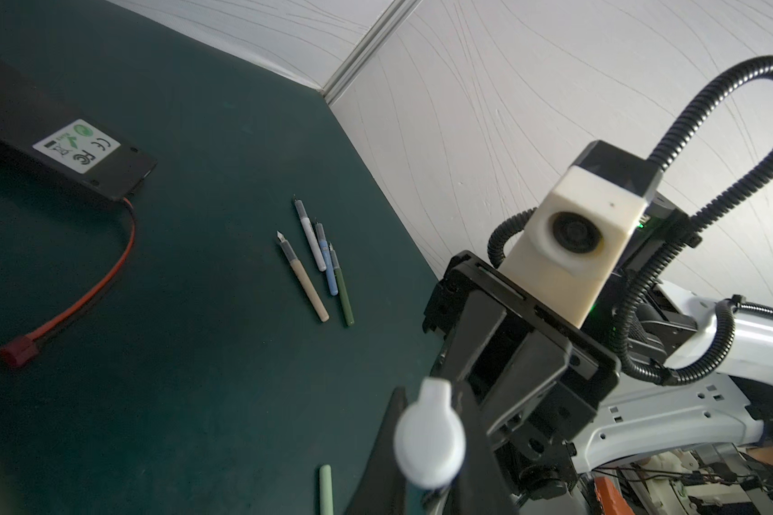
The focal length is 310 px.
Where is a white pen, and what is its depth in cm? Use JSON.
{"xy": [298, 203], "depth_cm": 45.5}
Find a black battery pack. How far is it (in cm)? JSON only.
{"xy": [80, 162], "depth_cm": 24.7}
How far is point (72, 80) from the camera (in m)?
0.302
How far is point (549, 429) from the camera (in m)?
0.163
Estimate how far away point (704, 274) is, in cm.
56.7
